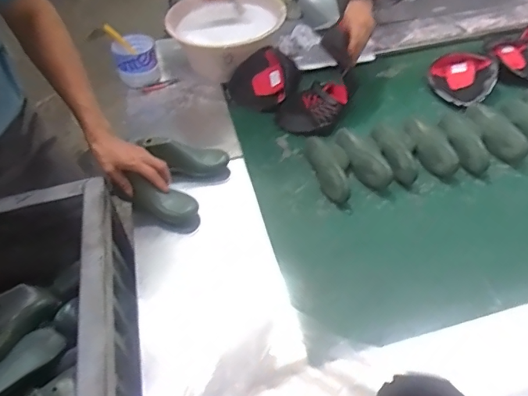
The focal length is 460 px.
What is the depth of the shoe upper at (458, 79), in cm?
118.5
